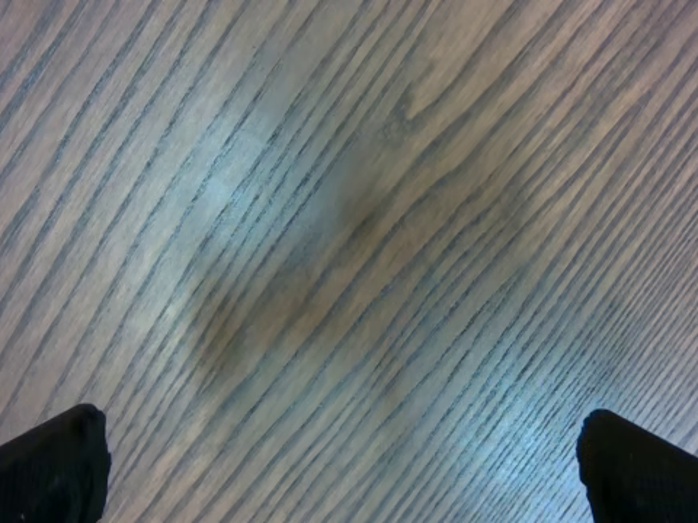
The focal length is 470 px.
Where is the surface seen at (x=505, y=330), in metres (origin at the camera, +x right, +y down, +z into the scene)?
(0.058, 0.025, 0.173)

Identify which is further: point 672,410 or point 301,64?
point 672,410

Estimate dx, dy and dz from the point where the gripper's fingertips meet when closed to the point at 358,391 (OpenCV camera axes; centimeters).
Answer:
(0.3, 1.4, 8.0)

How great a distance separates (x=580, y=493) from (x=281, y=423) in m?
0.120

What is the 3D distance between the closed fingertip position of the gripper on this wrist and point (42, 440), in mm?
54

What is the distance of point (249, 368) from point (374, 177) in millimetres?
82

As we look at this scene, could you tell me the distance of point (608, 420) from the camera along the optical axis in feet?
0.281

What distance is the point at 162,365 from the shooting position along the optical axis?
0.561 feet

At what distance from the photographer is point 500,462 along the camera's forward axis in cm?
18.0

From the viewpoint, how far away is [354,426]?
177 mm

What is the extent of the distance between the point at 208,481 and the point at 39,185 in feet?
0.402

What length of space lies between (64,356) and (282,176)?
0.334 ft

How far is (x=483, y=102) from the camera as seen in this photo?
0.533 feet

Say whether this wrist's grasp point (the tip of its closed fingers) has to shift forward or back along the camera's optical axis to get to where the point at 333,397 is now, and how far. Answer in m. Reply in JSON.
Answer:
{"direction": "forward", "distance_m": 0.080}

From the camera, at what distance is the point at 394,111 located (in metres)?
0.162

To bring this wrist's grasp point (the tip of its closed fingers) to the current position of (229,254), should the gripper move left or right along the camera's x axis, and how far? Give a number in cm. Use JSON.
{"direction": "left", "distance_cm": 4.3}

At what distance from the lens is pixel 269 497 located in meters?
0.179

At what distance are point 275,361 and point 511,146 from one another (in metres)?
0.114

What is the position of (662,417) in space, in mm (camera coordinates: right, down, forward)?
(121, 60, 180)

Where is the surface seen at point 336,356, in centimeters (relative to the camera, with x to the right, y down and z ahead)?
(-0.4, 3.5, 17.3)

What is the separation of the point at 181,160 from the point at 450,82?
0.316 feet

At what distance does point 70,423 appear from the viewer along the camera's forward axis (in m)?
0.083

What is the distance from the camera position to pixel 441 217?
0.548 ft
